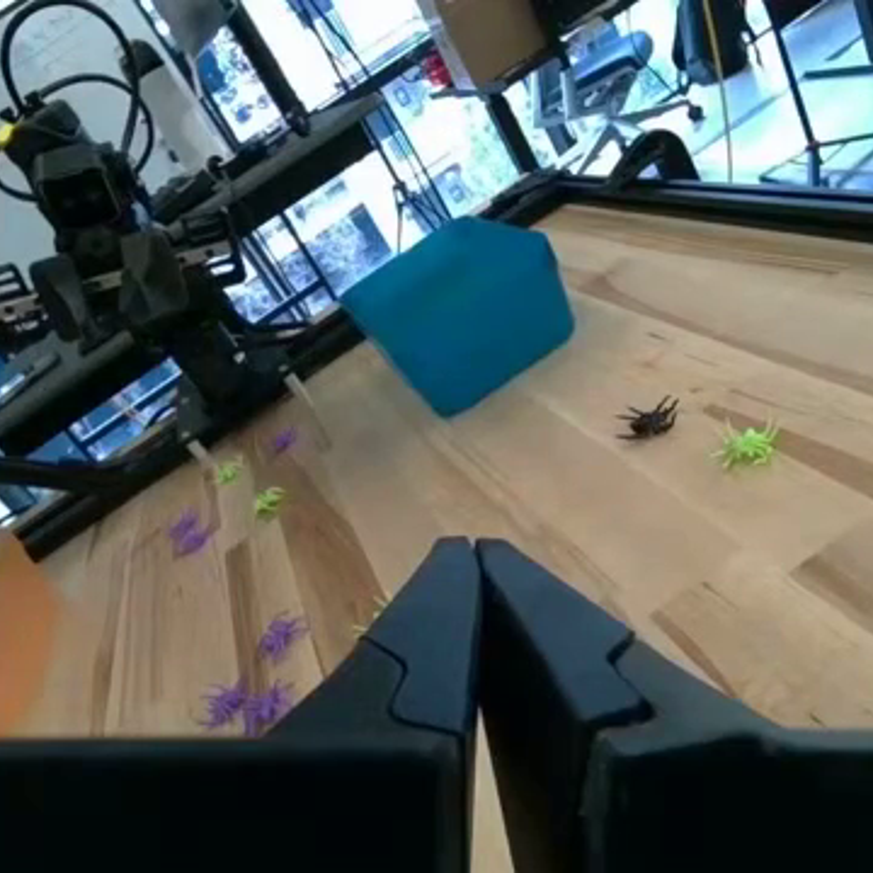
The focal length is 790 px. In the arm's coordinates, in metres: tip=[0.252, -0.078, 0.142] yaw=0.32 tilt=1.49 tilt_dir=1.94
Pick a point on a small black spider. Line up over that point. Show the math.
Small black spider: pixel (648, 425)
Going straight down, the gripper lands: below the picture
Gap right in the picture ≈ 0.043 m
Gap up in the picture ≈ 0.266 m
Picture right, in the arm's axes = (cos(yaw), sin(yaw)) = (cos(0.32), sin(0.32)) = (0.949, 0.315)
Picture up, in the arm's axes = (-sin(yaw), cos(yaw)) = (-0.315, 0.949)
Move = gap right × picture right + gap up × picture up = 0.043 × (0.949, 0.315) + 0.266 × (-0.315, 0.949) = (-0.043, 0.266) m
New position = tip + move = (0.252, -0.078) + (-0.043, 0.266) = (0.209, 0.188) m
Distance to move = √((-0.043)² + 0.266²) = 0.269 m
Lined up before moving (within 0.02 m)? 0.269 ≥ 0.02, so no
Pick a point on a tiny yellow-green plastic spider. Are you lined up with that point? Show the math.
Tiny yellow-green plastic spider: pixel (745, 449)
Going straight down, the gripper lands: below the picture
Gap right in the picture ≈ 0.073 m
Gap up in the picture ≈ 0.216 m
Picture right, in the arm's axes = (cos(yaw), sin(yaw)) = (cos(0.32), sin(0.32)) = (0.949, 0.315)
Picture up, in the arm's axes = (-sin(yaw), cos(yaw)) = (-0.315, 0.949)
Move = gap right × picture right + gap up × picture up = 0.073 × (0.949, 0.315) + 0.216 × (-0.315, 0.949) = (0.001, 0.228) m
New position = tip + move = (0.252, -0.078) + (0.001, 0.228) = (0.253, 0.150) m
Distance to move = √(0.001² + 0.228²) = 0.228 m
Lined up (within 0.02 m)? 0.228 ≥ 0.02, so no
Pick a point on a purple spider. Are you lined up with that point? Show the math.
Purple spider: pixel (287, 629)
Going straight down, the gripper lands: below the picture
Gap right in the picture ≈ -0.173 m
Gap up in the picture ≈ 0.243 m
Picture right, in the arm's axes = (cos(yaw), sin(yaw)) = (cos(0.32), sin(0.32)) = (0.949, 0.315)
Picture up, in the arm's axes = (-sin(yaw), cos(yaw)) = (-0.315, 0.949)
Move = gap right × picture right + gap up × picture up = -0.173 × (0.949, 0.315) + 0.243 × (-0.315, 0.949) = (-0.241, 0.176) m
New position = tip + move = (0.252, -0.078) + (-0.241, 0.176) = (0.011, 0.098) m
Distance to move = √((-0.241)² + 0.176²) = 0.298 m
Lined up (within 0.02 m)? 0.298 ≥ 0.02, so no
